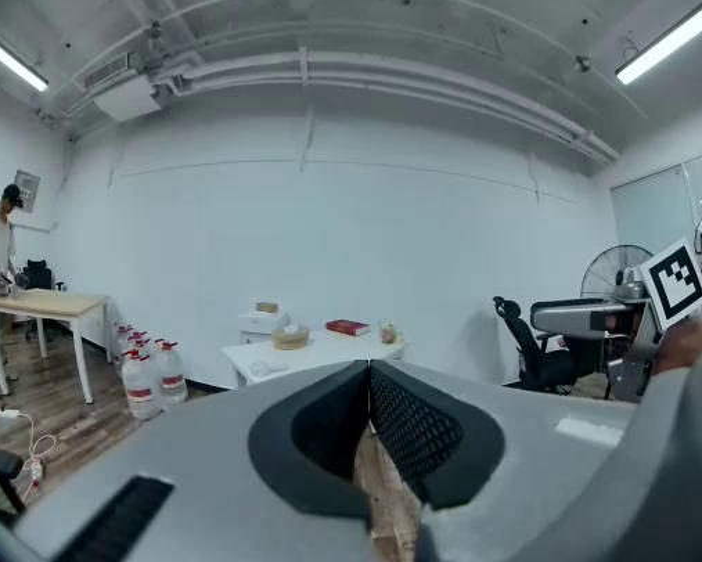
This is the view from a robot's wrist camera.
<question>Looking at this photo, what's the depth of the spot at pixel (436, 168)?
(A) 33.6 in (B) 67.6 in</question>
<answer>(B) 67.6 in</answer>
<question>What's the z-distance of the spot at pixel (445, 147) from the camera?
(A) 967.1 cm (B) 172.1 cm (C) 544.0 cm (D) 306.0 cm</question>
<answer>(B) 172.1 cm</answer>
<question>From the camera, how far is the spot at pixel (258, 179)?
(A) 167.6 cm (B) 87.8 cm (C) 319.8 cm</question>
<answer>(A) 167.6 cm</answer>
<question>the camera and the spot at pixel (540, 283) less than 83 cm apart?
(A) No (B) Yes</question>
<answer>(A) No</answer>
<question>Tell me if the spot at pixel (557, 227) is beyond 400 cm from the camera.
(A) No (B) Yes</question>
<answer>(A) No</answer>
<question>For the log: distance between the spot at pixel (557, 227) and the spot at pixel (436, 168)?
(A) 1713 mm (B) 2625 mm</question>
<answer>(A) 1713 mm</answer>
